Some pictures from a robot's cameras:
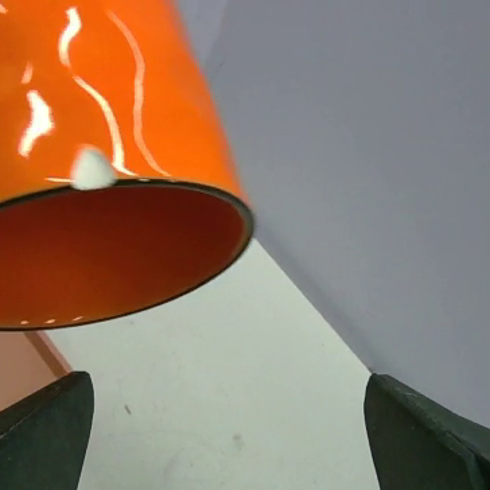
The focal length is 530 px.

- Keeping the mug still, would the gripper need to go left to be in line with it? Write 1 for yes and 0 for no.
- 1
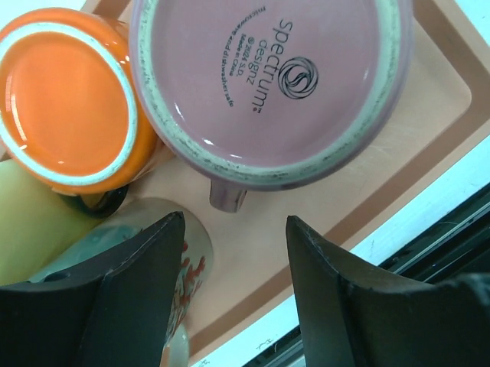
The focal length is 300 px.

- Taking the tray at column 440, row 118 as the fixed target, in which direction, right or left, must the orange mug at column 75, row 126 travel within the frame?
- right
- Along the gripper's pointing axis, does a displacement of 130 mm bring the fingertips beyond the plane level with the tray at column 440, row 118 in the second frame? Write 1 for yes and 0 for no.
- 1
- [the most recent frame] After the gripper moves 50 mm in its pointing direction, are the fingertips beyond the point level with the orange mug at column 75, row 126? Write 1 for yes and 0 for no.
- 1
